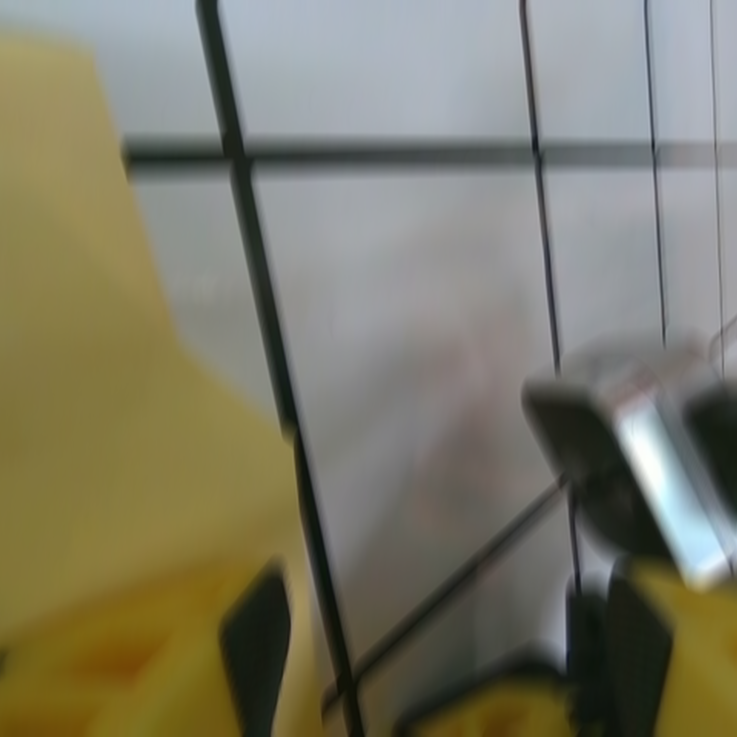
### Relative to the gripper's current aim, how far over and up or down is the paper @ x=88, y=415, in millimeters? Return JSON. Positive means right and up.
{"right_mm": -47, "up_mm": 32}

